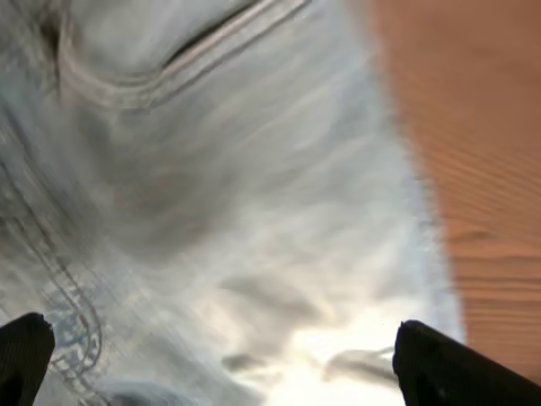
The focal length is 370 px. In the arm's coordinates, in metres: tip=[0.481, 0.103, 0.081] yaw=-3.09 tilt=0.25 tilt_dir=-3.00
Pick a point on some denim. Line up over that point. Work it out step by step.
Denim: at (140, 152)
Going straight down, the gripper lands at: (176, 199)
Gap right in the picture ~ -0.015 m
Gap up in the picture ~ 0.024 m
Picture right, in the arm's axes = (cos(yaw), sin(yaw)) = (cos(-3.09), sin(-3.09)) = (-0.999, -0.052)
Picture up, in the arm's axes = (-sin(yaw), cos(yaw)) = (0.052, -0.999)
Move = gap right * picture right + gap up * picture up = -0.015 * (-0.999, -0.052) + 0.024 * (0.052, -0.999) = (0.016, -0.023) m
New position = tip + move = (0.481, 0.103) + (0.016, -0.023) = (0.497, 0.080) m
Distance to move = sqrt(0.016**2 + (-0.023)**2) = 0.028 m
Lined up to begin with (within 0.02 m)? 0.028 >= 0.02, so no
